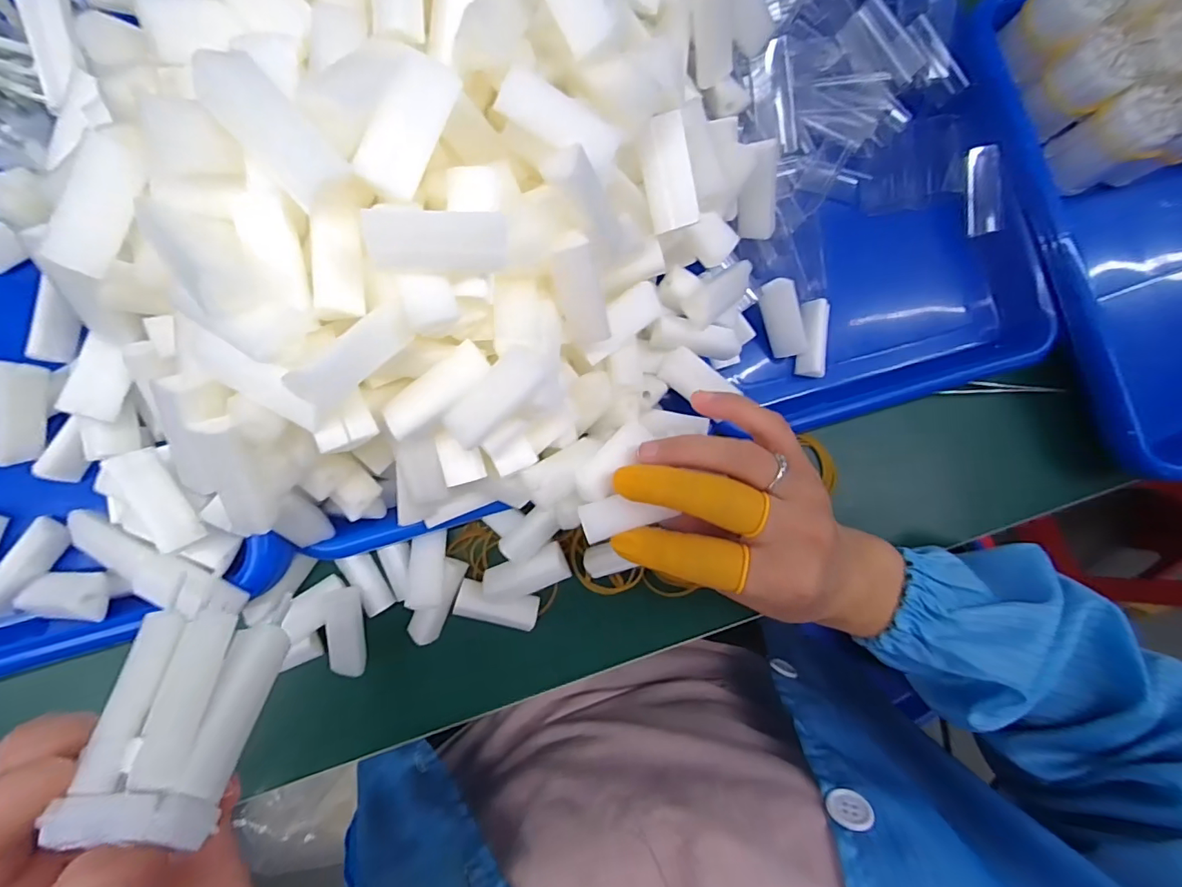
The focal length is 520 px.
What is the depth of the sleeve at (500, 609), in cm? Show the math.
Edge pixels: (457, 596), (537, 616)
True size ≈ 4.7 cm
Apparent size = √((537 - 457)² + (616 - 596)²) = 82 px
Depth = focal length · true size / apparent size = 520 · 4.7 / 82 = 29.8 cm
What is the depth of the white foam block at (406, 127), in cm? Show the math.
Edge pixels: (440, 63), (381, 195)
True size ≈ 4.8 cm
Apparent size = √((440 - 381)² + (195 - 63)²) = 145 px
Depth = focal length · true size / apparent size = 520 · 4.8 / 145 = 17.2 cm
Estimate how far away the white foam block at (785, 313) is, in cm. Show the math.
Edge pixels: (772, 279), (792, 357)
True size ≈ 4.8 cm
Apparent size = √((792 - 772)² + (357 - 279)²) = 81 px
Depth = focal length · true size / apparent size = 520 · 4.8 / 81 = 30.8 cm
